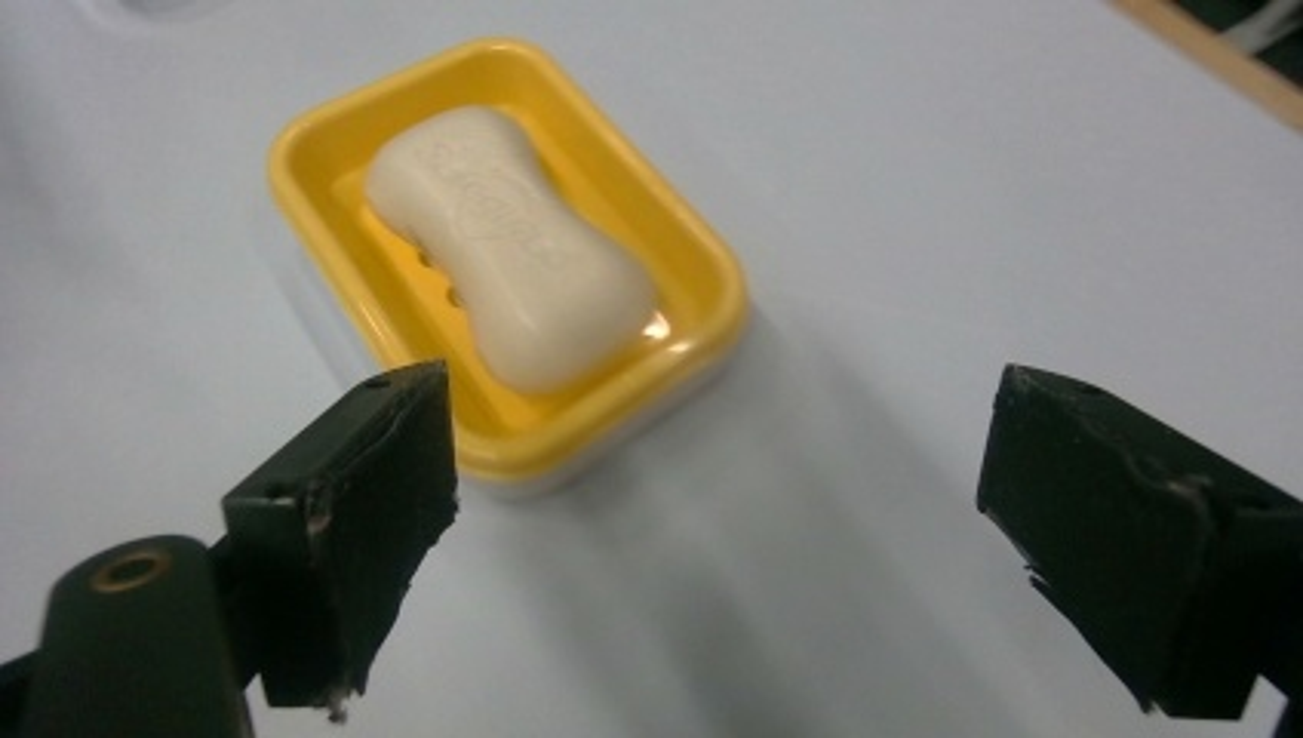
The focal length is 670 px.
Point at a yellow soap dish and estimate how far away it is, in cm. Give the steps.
Pixel: (699, 278)
Edge pixels: (367, 341), (635, 150)
Size in the image = sqrt((635 - 367)^2 + (341 - 150)^2) = 329 px
Actual size ≈ 9.3 cm
Depth = focal length * actual size / size in the image = 670 * 9.3 / 329 = 18.9 cm
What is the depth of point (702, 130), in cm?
25.2
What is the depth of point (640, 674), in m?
0.171
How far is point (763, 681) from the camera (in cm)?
17.3
